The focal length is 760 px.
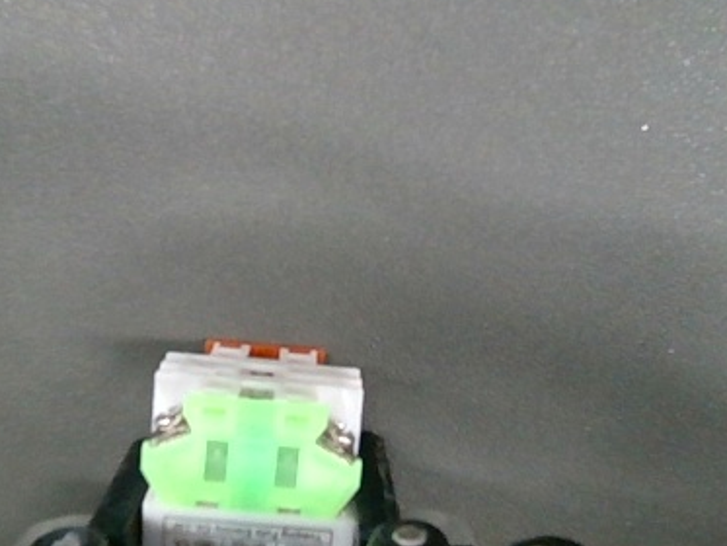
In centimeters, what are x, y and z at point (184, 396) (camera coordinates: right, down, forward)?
(-3.2, 2.2, 13.3)

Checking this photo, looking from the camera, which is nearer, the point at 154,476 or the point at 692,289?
the point at 154,476

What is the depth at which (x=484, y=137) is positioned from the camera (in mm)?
146

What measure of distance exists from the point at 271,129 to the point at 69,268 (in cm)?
4.9

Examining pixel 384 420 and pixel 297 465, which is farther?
pixel 384 420

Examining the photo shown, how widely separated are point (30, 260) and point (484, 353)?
3.65 inches

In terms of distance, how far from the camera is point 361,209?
148 millimetres

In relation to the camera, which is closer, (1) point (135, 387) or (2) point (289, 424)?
(2) point (289, 424)

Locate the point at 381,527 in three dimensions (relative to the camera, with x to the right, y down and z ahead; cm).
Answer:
(0.3, 4.0, 12.3)

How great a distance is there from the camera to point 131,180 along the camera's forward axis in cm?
14.3

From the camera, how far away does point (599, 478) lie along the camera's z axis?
0.164 meters

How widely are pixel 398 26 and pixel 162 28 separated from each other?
44 mm

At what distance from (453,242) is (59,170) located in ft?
0.256

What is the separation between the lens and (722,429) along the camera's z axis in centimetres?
16.4

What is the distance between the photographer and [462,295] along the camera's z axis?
0.153 metres

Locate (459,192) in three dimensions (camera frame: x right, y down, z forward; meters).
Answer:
(0.018, -0.016, 0.148)

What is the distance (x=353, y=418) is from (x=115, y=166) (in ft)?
0.214

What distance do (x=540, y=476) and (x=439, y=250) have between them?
53 millimetres

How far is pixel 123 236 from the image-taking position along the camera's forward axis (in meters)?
0.145

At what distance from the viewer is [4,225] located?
143 millimetres

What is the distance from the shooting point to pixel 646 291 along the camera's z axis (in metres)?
0.156
